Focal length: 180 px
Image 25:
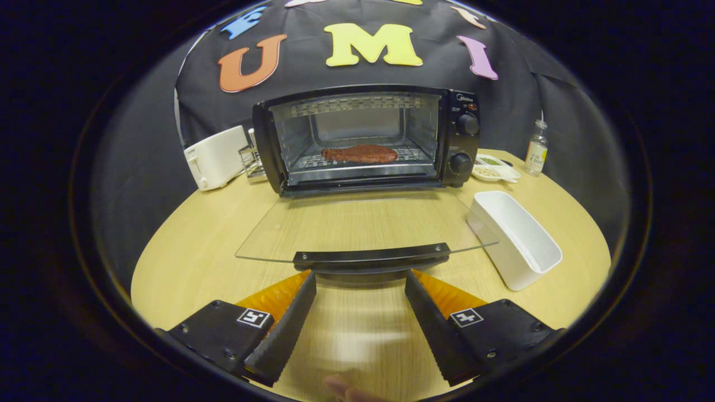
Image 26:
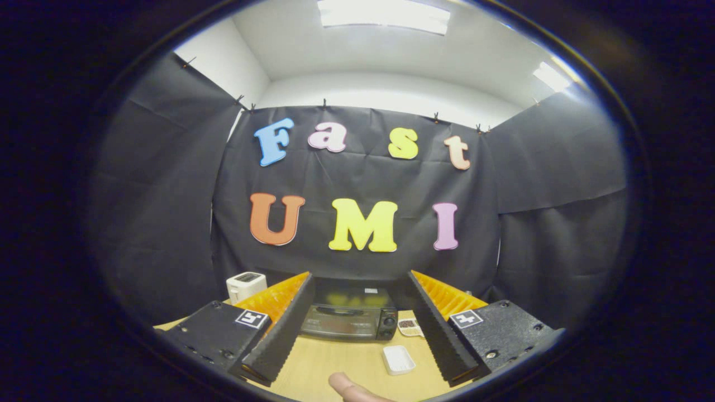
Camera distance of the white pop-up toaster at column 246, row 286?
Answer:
21.2 inches.
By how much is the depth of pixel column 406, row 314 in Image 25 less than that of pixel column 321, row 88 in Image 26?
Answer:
41.8 inches.
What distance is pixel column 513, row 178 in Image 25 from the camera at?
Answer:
12.0 inches.
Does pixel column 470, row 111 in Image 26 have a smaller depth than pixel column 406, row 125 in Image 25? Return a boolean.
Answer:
False
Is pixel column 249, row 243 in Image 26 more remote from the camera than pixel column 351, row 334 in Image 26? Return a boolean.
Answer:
True
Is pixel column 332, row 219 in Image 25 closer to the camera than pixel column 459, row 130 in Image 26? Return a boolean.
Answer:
True
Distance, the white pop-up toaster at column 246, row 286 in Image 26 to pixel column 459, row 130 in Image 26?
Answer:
66.8 inches.
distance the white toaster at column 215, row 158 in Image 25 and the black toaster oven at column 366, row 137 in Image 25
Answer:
16.3 inches.
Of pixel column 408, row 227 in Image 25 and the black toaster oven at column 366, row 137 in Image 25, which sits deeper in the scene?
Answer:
The black toaster oven at column 366, row 137 in Image 25.
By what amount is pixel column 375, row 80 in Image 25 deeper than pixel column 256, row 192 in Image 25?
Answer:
5.5 inches.
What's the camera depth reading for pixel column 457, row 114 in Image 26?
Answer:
46.5 inches.
